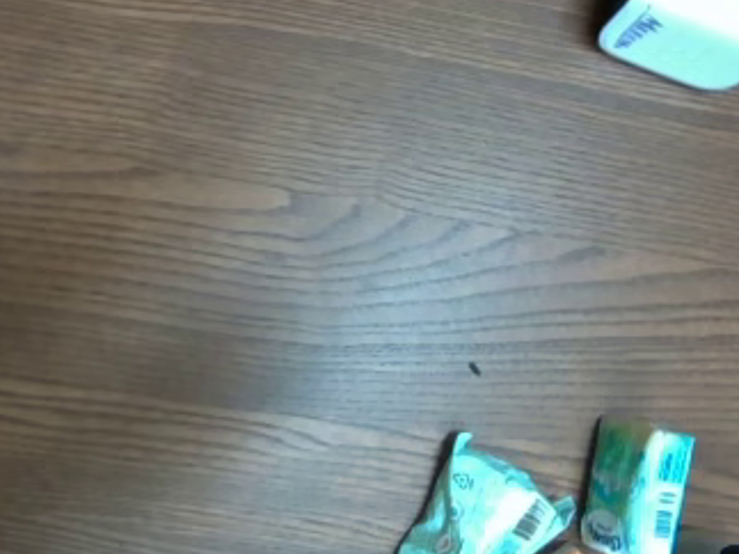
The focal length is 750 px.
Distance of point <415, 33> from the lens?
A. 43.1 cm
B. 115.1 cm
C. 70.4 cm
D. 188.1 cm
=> A
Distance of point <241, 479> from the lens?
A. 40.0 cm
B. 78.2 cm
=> A
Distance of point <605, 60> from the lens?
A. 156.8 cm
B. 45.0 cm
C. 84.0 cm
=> B
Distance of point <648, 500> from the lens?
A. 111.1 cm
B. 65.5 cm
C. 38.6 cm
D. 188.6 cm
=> C
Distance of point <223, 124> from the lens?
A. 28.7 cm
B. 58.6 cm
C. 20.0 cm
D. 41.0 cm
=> D
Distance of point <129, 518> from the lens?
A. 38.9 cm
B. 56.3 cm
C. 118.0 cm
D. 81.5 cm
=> A
